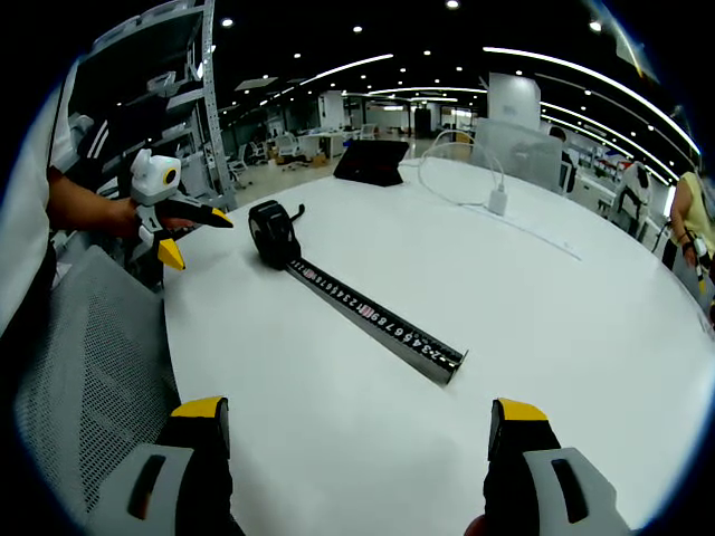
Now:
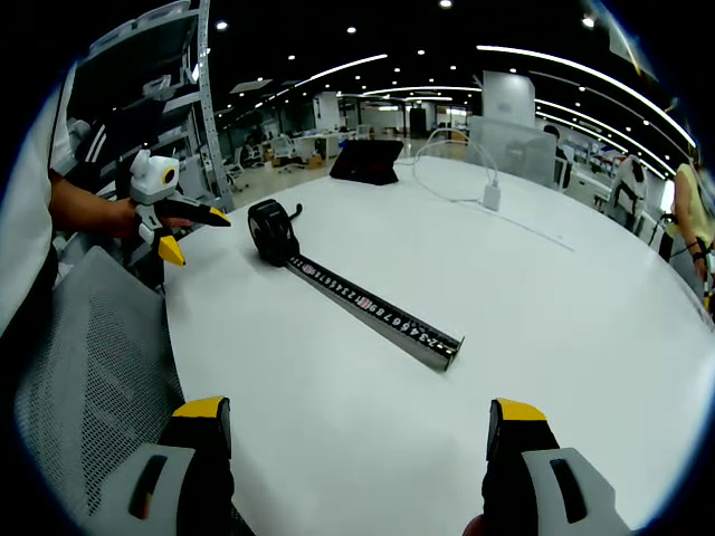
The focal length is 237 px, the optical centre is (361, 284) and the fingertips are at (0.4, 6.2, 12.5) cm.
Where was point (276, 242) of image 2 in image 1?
[277, 245]
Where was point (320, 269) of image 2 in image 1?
[321, 274]
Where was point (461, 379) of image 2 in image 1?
[464, 391]
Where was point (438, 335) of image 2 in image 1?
[441, 347]
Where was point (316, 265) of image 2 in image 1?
[317, 269]
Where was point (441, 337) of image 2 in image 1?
[444, 349]
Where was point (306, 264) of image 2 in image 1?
[307, 268]
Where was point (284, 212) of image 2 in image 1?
[285, 214]
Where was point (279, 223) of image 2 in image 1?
[281, 226]
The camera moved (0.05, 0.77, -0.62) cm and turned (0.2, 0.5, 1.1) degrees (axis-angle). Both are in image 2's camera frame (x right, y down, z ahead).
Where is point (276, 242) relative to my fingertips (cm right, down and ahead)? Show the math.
In image 1: (277, 245)
Lens distortion: small
Corrected for the turn = (277, 245) rotated by (-0.2, -0.5, -1.1) degrees = (274, 247)
Disparity in y = 247 − 242 = 5 px, too small to triangulate
Estimated depth ≈ 29.7 cm
Right of the camera ≈ -11.2 cm
Down from the camera ≈ -5.5 cm
From the fingertips = (right, down, depth) − fingertips = (-11.2, -5.5, 29.7) − (0.4, 6.2, 12.5) = (-11.6, -11.7, 17.2) cm
Between the fingers? no
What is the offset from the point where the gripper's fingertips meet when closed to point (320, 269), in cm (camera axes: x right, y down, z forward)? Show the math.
In image 1: (321, 274)
Lens distortion: small
Corrected for the turn = (321, 274) rotated by (-0.2, -0.5, -1.1) degrees = (319, 276)
Disparity in y = 276 − 269 = 7 px, too small to triangulate
Estimated depth ≈ 28.3 cm
Right of the camera = (x − centre x) × depth / focal length = (320 − 361) × 28.3 / 237 = -4.9 cm
Down from the camera = (y − centre y) × depth / focal length = (269 − 284) × 28.3 / 237 = -1.8 cm
From the fingertips = (right, down, depth) − fingertips = (-4.9, -1.8, 28.3) − (0.4, 6.2, 12.5) = (-5.3, -8.0, 15.8) cm
Between the fingers? no
